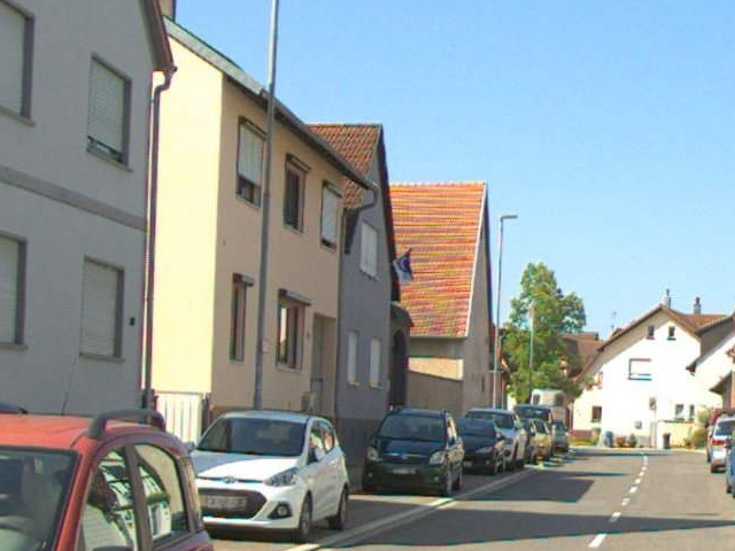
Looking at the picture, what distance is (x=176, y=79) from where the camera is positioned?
35.1m

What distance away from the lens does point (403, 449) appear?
3605 centimetres

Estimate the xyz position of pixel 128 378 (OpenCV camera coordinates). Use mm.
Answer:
(-3632, 1530, 29347)

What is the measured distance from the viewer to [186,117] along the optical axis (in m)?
35.0

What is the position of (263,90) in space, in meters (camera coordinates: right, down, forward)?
(-1.81, -3.16, 34.38)

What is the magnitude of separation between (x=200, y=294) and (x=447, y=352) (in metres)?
42.0

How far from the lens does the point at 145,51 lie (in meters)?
29.9

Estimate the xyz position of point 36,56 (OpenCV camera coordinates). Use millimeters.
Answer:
(-4197, -2651, 25073)

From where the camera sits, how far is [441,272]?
7837 centimetres

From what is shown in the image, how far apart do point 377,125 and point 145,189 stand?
22.2 metres

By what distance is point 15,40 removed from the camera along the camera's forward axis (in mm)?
24547

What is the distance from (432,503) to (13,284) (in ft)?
36.9

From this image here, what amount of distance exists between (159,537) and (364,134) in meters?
43.1

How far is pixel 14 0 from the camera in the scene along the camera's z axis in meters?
24.2

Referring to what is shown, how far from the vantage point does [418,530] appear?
26195 millimetres

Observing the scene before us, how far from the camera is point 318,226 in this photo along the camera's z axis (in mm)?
43975
